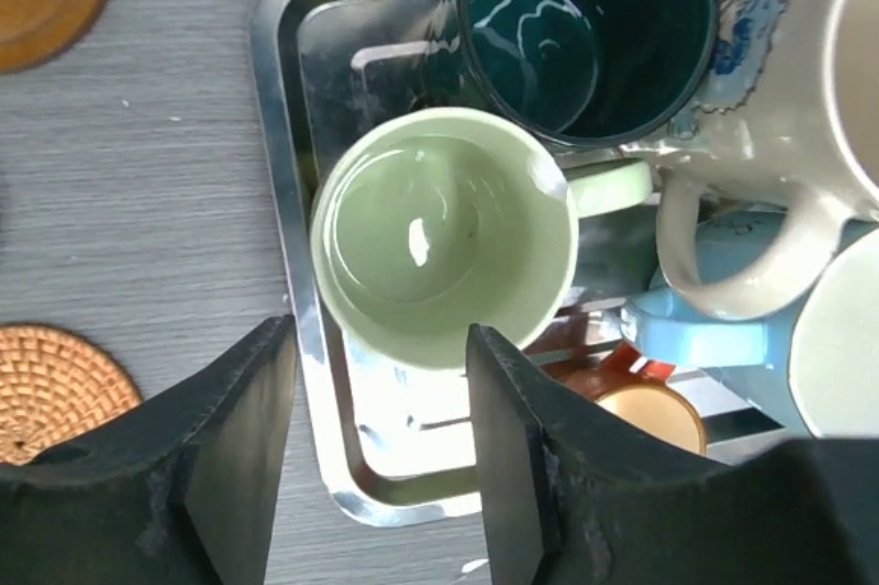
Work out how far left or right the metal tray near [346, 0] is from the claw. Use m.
left by 0.016 m
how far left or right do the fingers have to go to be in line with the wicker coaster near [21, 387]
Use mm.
left by 156 mm
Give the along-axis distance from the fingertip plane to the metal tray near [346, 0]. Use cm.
18.5 cm
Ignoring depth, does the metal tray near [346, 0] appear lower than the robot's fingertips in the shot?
no
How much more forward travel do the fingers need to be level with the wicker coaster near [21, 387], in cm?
5.4 cm
